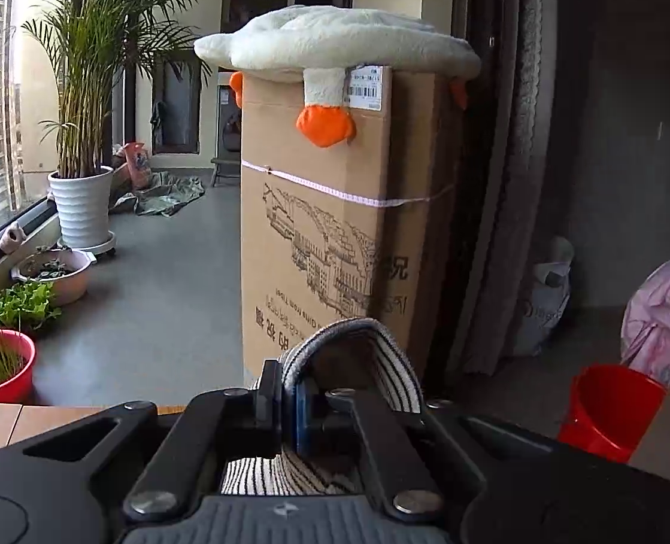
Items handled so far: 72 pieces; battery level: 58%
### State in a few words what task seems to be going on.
Handling a striped cloth

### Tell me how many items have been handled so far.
72 pieces have been handled so far.

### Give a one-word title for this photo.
Gripping

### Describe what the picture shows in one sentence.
A black gripper holds a striped piece of fabric in front of a tall cardboard box with a white plush item on top, with potted plants to the left and a red bucket to the right.

### I want the one farther from the camera, the surface at <493, 318> or the red bucket at <605, 410>. Reply in plain English.
That would be the surface at <493, 318>.

### Report the depth value at the surface at <311, 275>. In mm, please. Reply in plain English.
Estimated at 808 millimeters.

